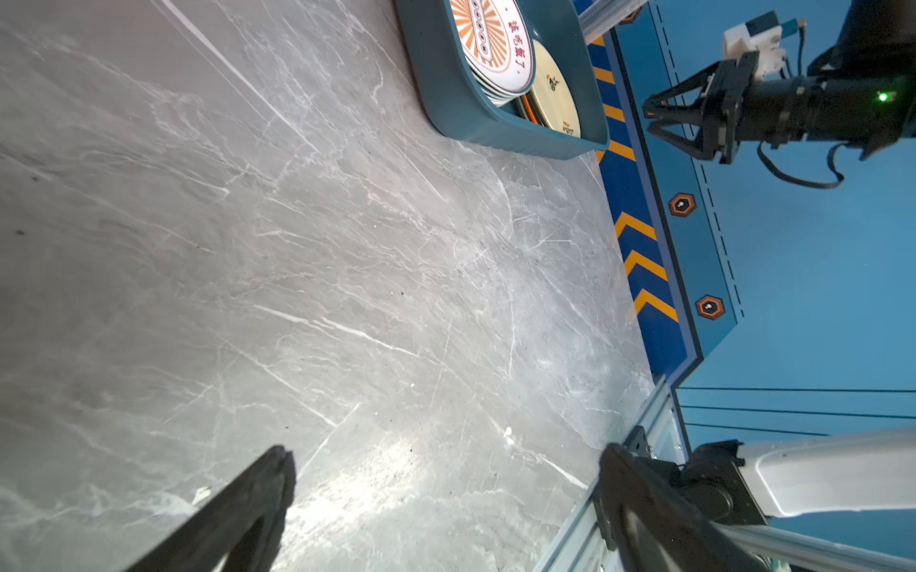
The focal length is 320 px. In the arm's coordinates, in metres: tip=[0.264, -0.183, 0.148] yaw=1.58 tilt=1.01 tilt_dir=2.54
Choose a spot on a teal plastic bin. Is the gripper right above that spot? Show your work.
Teal plastic bin: at (465, 116)
Where the gripper would land: (287, 427)
Error right in the picture ≈ 0.105 m
Error up in the picture ≈ 0.243 m
Picture right, in the arm's axes = (cos(yaw), sin(yaw)) = (cos(1.58), sin(1.58)) = (-0.009, 1.000)
Picture up, in the arm's axes = (-sin(yaw), cos(yaw)) = (-1.000, -0.009)
Move = error right * picture right + error up * picture up = 0.105 * (-0.009, 1.000) + 0.243 * (-1.000, -0.009) = (-0.244, 0.103) m
New position = tip + move = (0.264, -0.183) + (-0.244, 0.103) = (0.020, -0.080) m
Length of the move = sqrt((-0.244)^2 + 0.103^2) = 0.265 m
Lined up (within 0.02 m)? 0.265 >= 0.02, so no
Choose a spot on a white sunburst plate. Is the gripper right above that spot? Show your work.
White sunburst plate: at (488, 20)
Where the gripper would land: (287, 427)
Error right in the picture ≈ 0.149 m
Error up in the picture ≈ 0.398 m
Picture right, in the arm's axes = (cos(yaw), sin(yaw)) = (cos(1.58), sin(1.58)) = (-0.009, 1.000)
Picture up, in the arm's axes = (-sin(yaw), cos(yaw)) = (-1.000, -0.009)
Move = error right * picture right + error up * picture up = 0.149 * (-0.009, 1.000) + 0.398 * (-1.000, -0.009) = (-0.399, 0.145) m
New position = tip + move = (0.264, -0.183) + (-0.399, 0.145) = (-0.135, -0.038) m
Length of the move = sqrt((-0.399)^2 + 0.145^2) = 0.425 m
Lined up (within 0.02 m)? 0.425 >= 0.02, so no
